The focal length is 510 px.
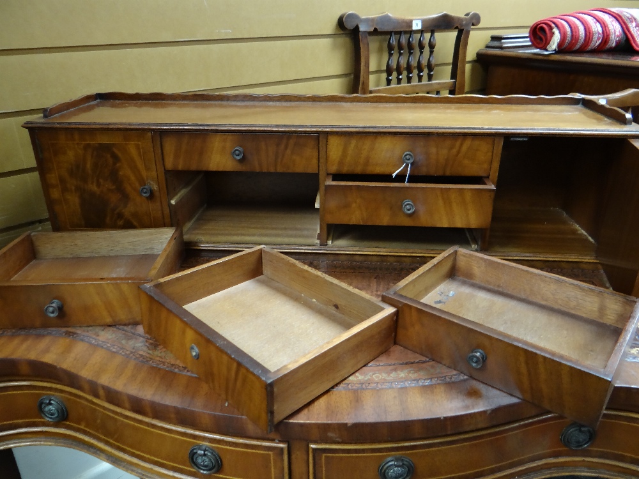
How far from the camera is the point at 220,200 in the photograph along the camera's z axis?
4.33 ft

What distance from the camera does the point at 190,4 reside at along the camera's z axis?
1.43 m

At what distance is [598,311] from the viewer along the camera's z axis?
783 millimetres

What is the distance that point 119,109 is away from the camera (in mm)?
1123

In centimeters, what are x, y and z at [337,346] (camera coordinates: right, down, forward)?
(2, 14, 66)

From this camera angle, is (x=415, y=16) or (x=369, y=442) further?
(x=415, y=16)

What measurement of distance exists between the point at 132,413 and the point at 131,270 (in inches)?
12.8

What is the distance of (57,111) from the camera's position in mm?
1042

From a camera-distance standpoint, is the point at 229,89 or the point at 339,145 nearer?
the point at 339,145

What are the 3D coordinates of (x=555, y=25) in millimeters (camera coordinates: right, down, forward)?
(792, -719, 1702)

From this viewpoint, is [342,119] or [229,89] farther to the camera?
[229,89]

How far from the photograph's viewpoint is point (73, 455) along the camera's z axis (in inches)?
59.3

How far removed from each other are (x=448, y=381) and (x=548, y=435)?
0.16 m

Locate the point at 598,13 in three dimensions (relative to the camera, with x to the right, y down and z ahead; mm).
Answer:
(960, -780, 1747)

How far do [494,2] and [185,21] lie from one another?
4.33ft

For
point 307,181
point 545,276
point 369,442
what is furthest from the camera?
point 307,181

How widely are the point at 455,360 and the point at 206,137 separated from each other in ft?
1.96

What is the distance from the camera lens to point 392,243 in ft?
3.42

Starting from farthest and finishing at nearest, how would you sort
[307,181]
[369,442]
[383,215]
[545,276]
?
[307,181] > [383,215] > [545,276] > [369,442]

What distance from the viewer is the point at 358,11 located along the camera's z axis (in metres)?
1.73

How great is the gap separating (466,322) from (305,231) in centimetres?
50

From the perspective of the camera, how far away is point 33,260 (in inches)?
38.7

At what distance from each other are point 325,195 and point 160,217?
34 cm
